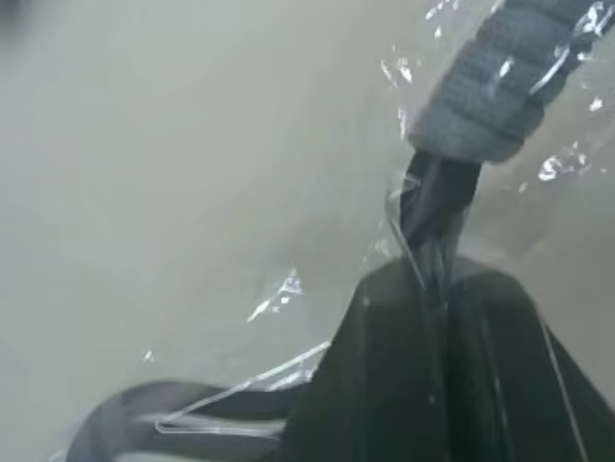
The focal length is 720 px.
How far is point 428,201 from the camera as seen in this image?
3.56 inches

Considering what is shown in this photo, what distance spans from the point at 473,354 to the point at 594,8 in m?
0.046

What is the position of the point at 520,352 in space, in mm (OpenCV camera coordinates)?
(21, 12, 68)

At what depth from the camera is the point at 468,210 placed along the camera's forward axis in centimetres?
9.2

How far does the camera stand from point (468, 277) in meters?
0.081

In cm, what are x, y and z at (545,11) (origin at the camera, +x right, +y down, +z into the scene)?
(2.9, -2.7, 8.4)

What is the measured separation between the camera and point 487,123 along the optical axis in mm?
87

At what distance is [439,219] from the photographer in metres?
0.090

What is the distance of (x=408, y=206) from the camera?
9.3cm

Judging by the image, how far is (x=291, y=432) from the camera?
68 millimetres

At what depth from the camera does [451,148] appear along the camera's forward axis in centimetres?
8.9

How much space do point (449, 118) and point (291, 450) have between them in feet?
0.151

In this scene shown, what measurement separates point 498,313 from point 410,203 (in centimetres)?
2.4

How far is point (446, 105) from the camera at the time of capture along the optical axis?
0.295 feet

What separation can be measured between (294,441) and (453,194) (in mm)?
39

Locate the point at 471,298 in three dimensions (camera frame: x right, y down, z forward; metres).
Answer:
(0.018, 0.007, 0.076)
